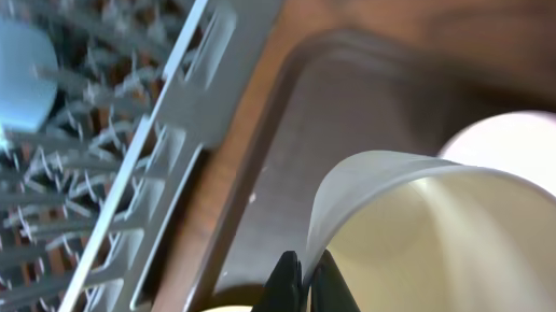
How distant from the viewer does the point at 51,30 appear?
35.9cm

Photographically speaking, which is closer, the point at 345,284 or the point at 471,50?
the point at 345,284

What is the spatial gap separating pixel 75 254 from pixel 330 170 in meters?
0.247

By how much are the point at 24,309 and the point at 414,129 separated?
388mm

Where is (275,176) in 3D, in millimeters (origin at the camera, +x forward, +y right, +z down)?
(308, -2, 18)

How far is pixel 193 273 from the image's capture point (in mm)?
315

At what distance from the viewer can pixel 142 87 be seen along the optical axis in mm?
337

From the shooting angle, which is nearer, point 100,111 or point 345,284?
point 345,284

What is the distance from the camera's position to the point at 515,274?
0.387 feet

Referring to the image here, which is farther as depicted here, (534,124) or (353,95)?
(353,95)

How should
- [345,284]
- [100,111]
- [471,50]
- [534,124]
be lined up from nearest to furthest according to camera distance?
[345,284]
[534,124]
[471,50]
[100,111]

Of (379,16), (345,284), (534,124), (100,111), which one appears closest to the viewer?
(345,284)

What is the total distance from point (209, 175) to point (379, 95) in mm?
167

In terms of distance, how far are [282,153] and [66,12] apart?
0.885 feet

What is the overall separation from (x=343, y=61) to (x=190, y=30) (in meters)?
0.137

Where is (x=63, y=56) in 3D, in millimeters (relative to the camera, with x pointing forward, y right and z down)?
(356, -211, -98)

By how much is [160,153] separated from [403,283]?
0.192m

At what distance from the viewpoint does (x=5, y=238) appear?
0.357m

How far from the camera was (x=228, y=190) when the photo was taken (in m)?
0.316

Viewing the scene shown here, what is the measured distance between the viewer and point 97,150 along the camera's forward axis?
33.9 centimetres

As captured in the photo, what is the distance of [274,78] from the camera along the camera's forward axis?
0.319 metres

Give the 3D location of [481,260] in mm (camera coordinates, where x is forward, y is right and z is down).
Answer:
(128, 78, 40)

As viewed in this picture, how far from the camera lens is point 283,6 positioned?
0.326m
